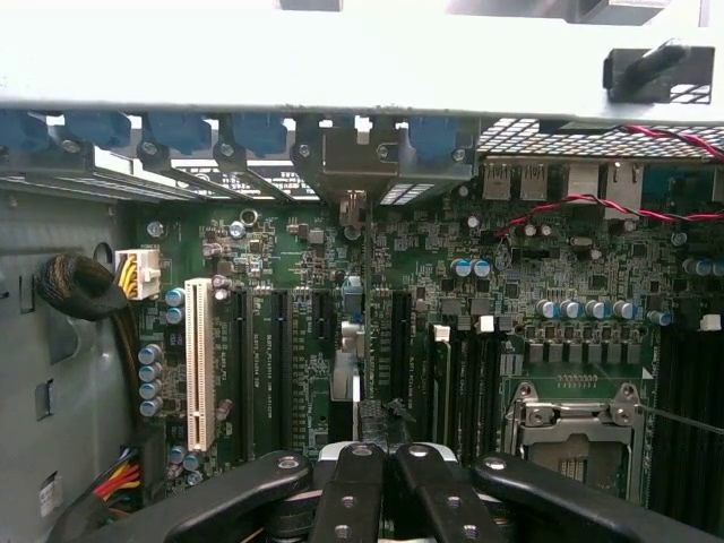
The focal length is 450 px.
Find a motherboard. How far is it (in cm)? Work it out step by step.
Location: (506, 336)
Edges: (140, 329), (660, 341)
Apparent size = sqrt((660 - 140)^2 + (341 - 329)^2) = 520 px
Actual size: about 27.4 cm
Depth = focal length * actual size / apparent size = 450 * 27.4 / 520 = 23.7 cm
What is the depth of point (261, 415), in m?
0.234
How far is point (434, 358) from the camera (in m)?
0.223
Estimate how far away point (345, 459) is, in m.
0.104
